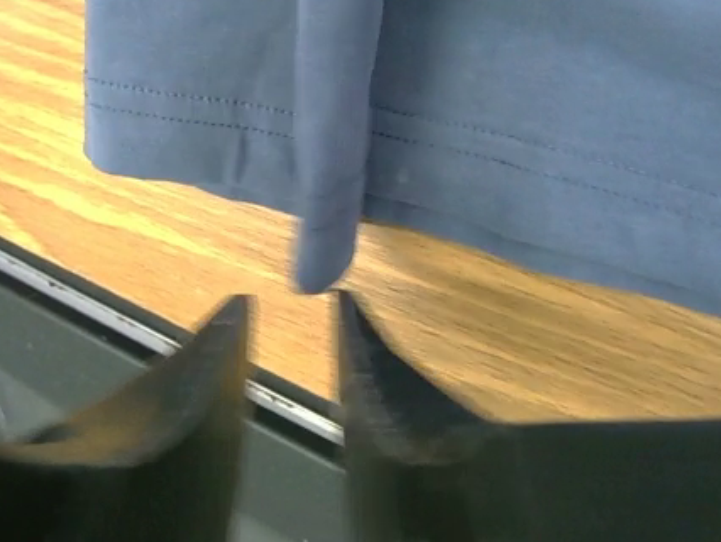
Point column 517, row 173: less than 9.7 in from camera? Yes
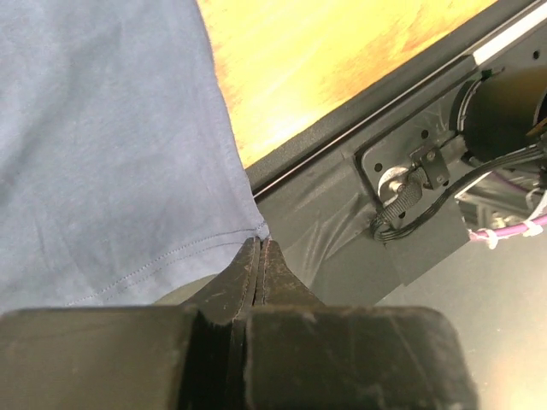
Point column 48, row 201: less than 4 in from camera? No
